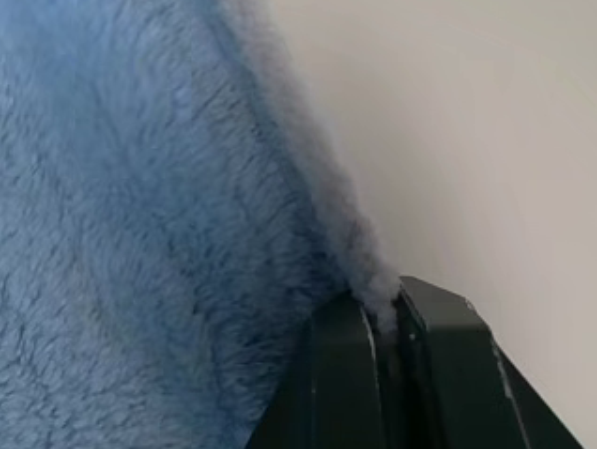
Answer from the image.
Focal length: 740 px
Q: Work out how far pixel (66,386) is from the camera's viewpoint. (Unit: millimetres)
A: Roughly 87mm from the viewpoint.
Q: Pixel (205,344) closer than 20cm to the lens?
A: Yes
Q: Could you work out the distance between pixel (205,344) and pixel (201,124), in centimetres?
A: It's about 2.9cm.
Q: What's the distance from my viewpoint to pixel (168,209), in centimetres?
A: About 9.6cm from the camera.
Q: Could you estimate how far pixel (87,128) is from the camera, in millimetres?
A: About 98mm from the camera.
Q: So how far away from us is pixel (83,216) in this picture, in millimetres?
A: I'd estimate 95mm.
